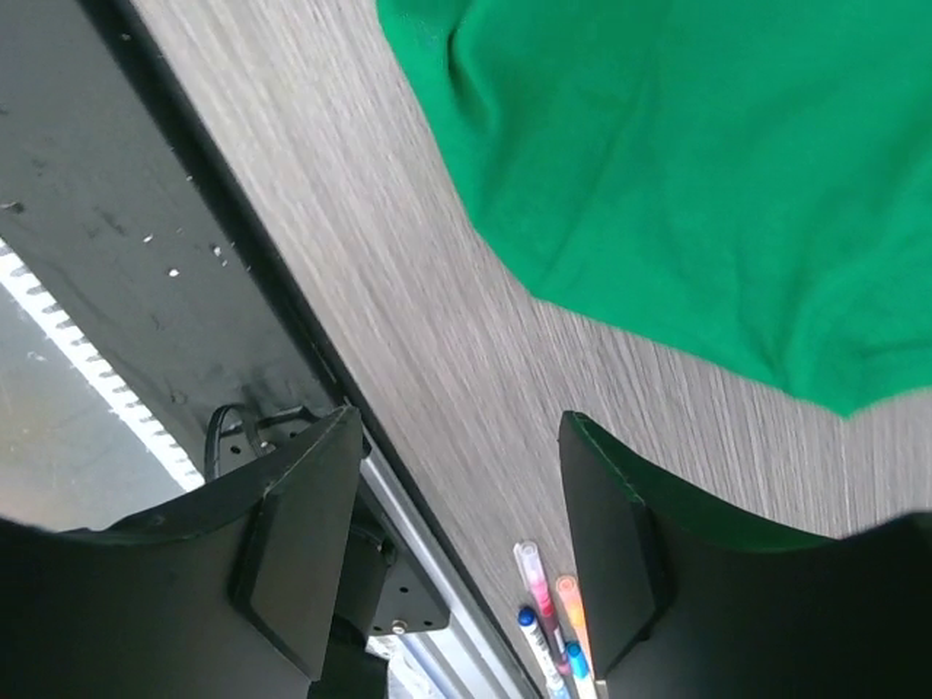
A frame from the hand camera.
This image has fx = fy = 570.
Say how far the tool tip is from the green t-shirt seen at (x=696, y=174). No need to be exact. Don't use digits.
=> One hundred thirty-six millimetres
